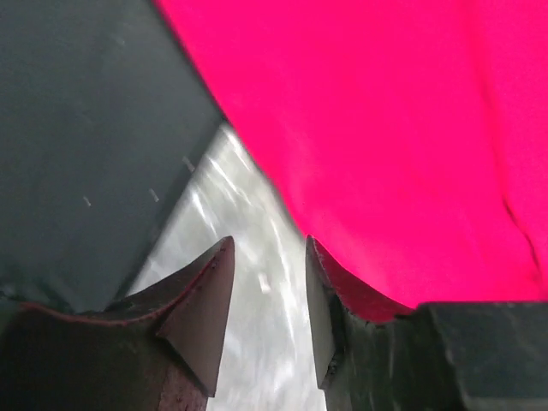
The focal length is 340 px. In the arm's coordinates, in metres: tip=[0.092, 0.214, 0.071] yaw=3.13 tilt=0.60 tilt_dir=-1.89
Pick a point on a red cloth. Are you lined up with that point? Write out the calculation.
Red cloth: at (392, 117)
Where the gripper would land if lowered vertically: (252, 202)
Error right in the picture: about 0.087 m
Error up in the picture: about 0.050 m
Picture right, in the arm's axes = (cos(yaw), sin(yaw)) = (cos(3.13), sin(3.13)) = (-1.000, 0.012)
Picture up, in the arm's axes = (-sin(yaw), cos(yaw)) = (-0.012, -1.000)
Move = error right * picture right + error up * picture up = 0.087 * (-1.000, 0.012) + 0.050 * (-0.012, -1.000) = (-0.088, -0.049) m
Target = tip + move = (0.092, 0.214) + (-0.088, -0.049) = (0.004, 0.165) m
Length of the move = sqrt((-0.088)^2 + (-0.049)^2) = 0.101 m
Lined up (within 0.02 m)? 0.101 >= 0.02, so no
